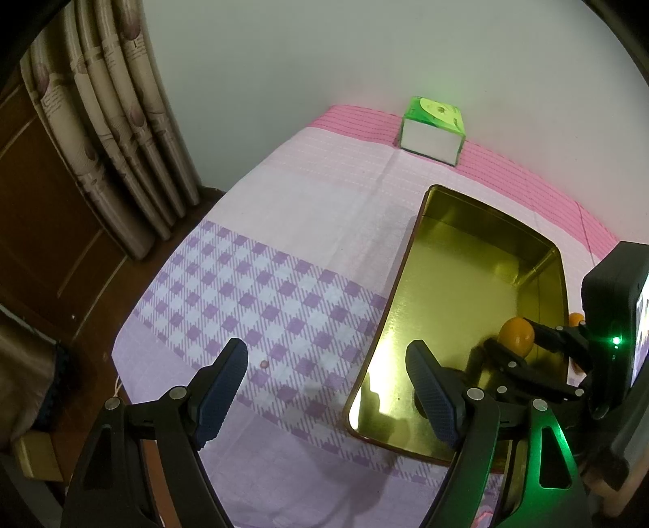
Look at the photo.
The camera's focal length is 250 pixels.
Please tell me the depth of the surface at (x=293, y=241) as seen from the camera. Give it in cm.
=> About 24.3 cm
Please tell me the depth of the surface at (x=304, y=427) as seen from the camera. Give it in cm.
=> About 15.8 cm
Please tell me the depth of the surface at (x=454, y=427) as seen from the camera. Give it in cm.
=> About 6.0 cm
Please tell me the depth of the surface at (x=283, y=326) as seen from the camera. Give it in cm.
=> About 19.9 cm
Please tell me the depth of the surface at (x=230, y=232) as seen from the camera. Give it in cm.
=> About 25.1 cm
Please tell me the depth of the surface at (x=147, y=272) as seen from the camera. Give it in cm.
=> About 83.7 cm
